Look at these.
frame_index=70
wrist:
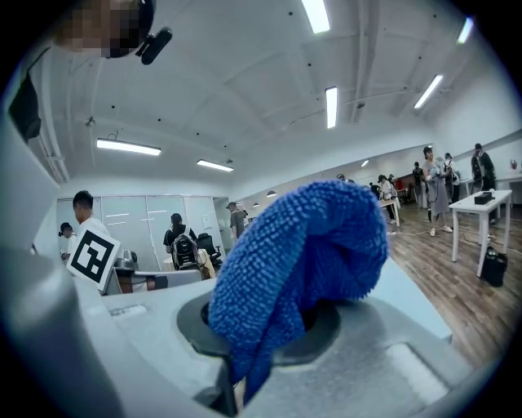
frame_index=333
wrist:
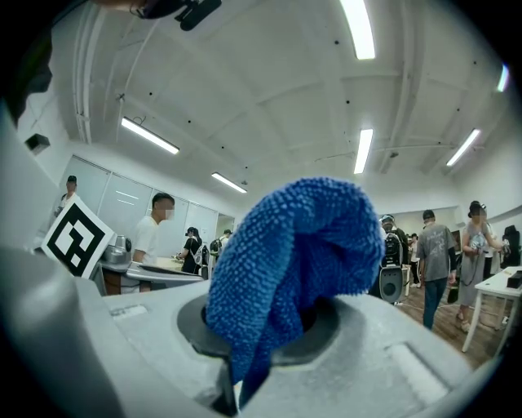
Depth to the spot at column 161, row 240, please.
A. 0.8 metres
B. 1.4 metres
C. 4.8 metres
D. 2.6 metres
D.
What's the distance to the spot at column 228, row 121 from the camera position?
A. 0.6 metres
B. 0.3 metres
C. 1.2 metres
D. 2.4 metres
D.
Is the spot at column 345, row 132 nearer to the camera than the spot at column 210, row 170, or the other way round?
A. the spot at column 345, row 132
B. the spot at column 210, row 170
A.
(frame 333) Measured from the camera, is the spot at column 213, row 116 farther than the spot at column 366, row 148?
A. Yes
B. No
A.
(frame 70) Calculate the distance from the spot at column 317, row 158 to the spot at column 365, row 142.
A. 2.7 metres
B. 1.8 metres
B.
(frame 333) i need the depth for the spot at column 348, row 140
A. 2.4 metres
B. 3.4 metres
A.
